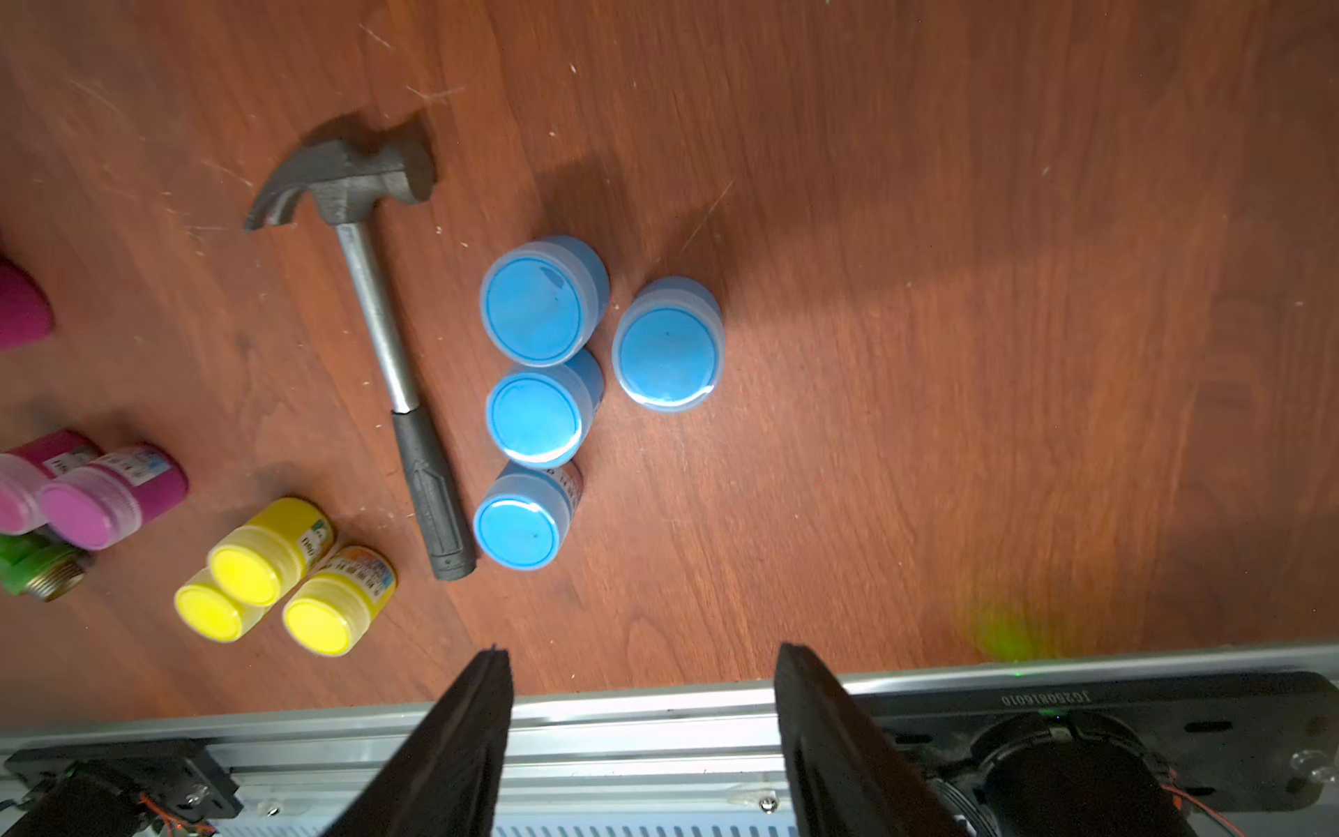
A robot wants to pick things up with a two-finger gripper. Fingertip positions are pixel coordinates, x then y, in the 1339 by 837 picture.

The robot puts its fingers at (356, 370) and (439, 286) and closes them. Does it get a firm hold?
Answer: Yes

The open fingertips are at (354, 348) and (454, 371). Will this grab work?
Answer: Yes

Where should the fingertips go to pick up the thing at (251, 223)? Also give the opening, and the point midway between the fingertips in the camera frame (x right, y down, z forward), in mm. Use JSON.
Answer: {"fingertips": [[374, 386], [457, 397]], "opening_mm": 34, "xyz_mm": [-91, -7, 185]}

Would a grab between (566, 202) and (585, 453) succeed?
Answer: Yes

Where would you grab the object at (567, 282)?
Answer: [[494, 219], [609, 448]]

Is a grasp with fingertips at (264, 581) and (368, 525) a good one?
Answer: No

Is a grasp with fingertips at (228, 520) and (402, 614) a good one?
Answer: Yes

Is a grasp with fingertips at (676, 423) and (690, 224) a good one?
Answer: Yes

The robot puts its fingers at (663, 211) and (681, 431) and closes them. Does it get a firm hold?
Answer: Yes

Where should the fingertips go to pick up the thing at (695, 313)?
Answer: [[664, 224], [681, 422]]

